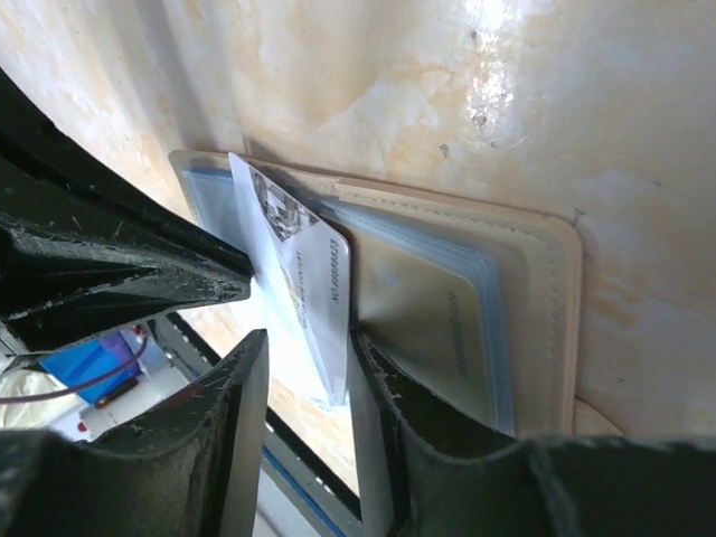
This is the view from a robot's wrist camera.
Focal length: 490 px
Prompt: Which of the point at 207,256 and the point at 130,382 is at the front, depth-wise?
Response: The point at 207,256.

Prompt: Give me the depth of the point at 460,256. Measure in inches.
Response: 4.1 inches.

Prompt: Say the depth of the point at 477,359. Measure in inches.
Response: 4.6 inches.

Prompt: which one is more distant the point at 349,326 or the point at 657,335
Response: The point at 349,326.

Prompt: What distance separates the point at 425,107 from the camera, in inches?
Response: 3.6 inches.

Prompt: Distance between the point at 477,359 and the point at 207,256 please
Measure in inches.
Response: 3.8 inches.

